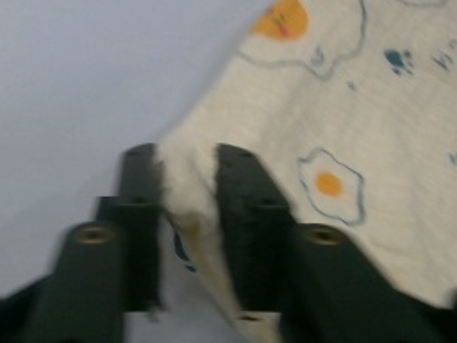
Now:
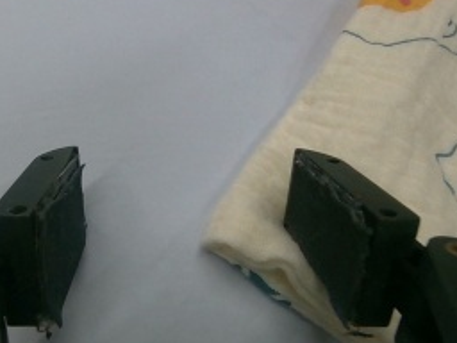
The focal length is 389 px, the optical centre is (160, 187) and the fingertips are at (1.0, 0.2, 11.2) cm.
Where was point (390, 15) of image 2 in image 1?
[271, 42]
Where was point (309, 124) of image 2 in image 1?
[208, 128]
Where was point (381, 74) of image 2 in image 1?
[263, 89]
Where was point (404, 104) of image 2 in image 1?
[279, 116]
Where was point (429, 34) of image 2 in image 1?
[301, 60]
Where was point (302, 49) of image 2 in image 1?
[202, 75]
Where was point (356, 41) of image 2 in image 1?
[245, 62]
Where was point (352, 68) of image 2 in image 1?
[242, 82]
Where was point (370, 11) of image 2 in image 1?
[257, 37]
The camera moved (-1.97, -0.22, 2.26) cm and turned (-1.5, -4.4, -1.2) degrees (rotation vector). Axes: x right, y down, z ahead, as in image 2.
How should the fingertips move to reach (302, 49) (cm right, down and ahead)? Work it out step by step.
Match in image 1: (202, 75)
Lens distortion: small
With the camera's turn undone = (202, 75) rotated by (1.5, 4.4, 1.2) degrees = (235, 64)
Disparity in x = 235 − 302 = -67 px
Pixels from centre = 235 − 160 = 75 px
Depth = (focal length × move right − pixels from centre × move ahead) ÷ disparity = (389 × (-1.97) − 75 × 2.26) ÷ (-67) = (-766.33 − 169.5) ÷ (-67) = -935.83 ÷ (-67) = 14.0 cm
Right of the camera = (x − centre x) × depth ÷ focal length = (302 − 160) × 14.0 ÷ 389 = 5.1 cm
Down from the camera = (y − centre y) × depth ÷ focal length = (49 − 187) × 14.0 ÷ 389 = -5.0 cm
From the fingertips = (right, down, depth) − fingertips = (5.1, -5.0, 14.0) − (1.0, 0.2, 11.2) = (4.1, -5.2, 2.8) cm
Is that point where the fingertips would close? no
